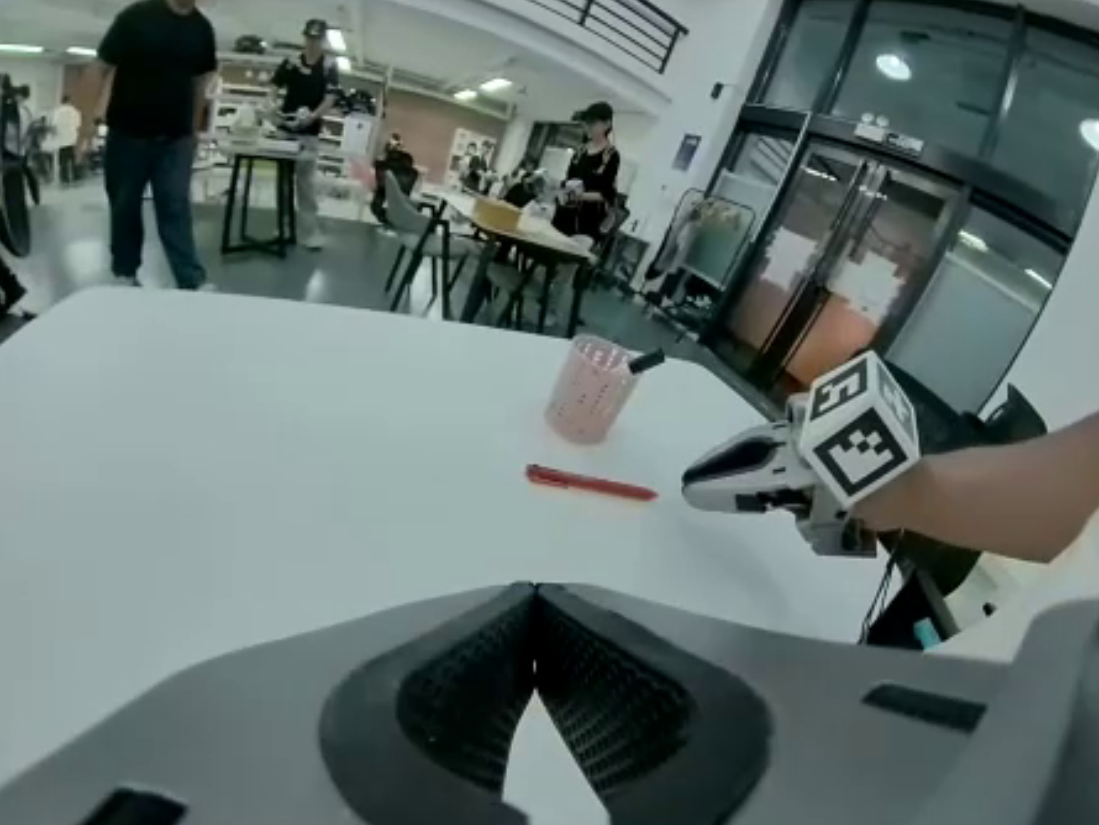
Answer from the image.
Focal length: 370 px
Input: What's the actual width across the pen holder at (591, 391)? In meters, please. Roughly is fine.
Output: roughly 0.07 meters
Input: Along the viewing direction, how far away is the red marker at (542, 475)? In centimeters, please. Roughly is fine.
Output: Roughly 36 centimeters from the viewpoint.
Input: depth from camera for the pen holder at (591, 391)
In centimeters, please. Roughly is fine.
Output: Maybe 40 centimeters.
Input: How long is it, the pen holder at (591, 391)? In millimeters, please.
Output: Around 126 millimeters, longest side.
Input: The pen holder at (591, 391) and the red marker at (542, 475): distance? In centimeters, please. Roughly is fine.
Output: roughly 11 centimeters
